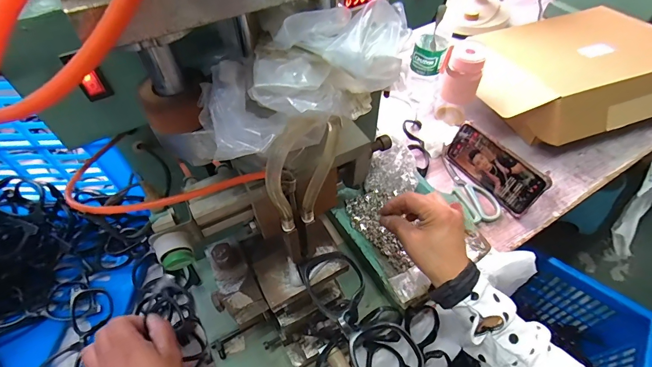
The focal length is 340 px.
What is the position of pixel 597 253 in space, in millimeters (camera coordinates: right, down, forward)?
(1043, 267, 1314)

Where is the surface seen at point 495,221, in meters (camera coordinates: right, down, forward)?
(0.270, 0.060, 0.545)

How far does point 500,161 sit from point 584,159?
217 mm

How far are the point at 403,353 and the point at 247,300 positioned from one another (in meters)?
0.259

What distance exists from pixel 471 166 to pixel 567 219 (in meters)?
1.056

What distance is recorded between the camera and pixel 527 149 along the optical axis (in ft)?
2.143

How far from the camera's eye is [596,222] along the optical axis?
1321mm

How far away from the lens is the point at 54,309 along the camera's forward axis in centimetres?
44.0

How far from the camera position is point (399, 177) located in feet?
1.632

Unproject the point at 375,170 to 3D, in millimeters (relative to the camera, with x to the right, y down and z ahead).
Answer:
(72, -19, 497)

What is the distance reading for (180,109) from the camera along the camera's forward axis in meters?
0.169

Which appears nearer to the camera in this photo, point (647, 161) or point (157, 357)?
point (157, 357)

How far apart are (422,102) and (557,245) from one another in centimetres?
100.8

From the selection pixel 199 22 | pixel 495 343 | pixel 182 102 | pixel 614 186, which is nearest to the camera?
pixel 199 22

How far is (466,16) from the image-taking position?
0.877 meters

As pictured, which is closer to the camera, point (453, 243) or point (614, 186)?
point (453, 243)

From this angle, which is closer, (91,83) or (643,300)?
(91,83)

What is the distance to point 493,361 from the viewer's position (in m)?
0.337

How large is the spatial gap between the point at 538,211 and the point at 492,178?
3.50 inches

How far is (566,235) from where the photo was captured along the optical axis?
1.353 meters

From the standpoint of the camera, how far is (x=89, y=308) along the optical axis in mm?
448

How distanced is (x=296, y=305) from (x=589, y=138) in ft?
2.060

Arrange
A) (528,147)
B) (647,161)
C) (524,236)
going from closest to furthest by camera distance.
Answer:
(524,236)
(528,147)
(647,161)
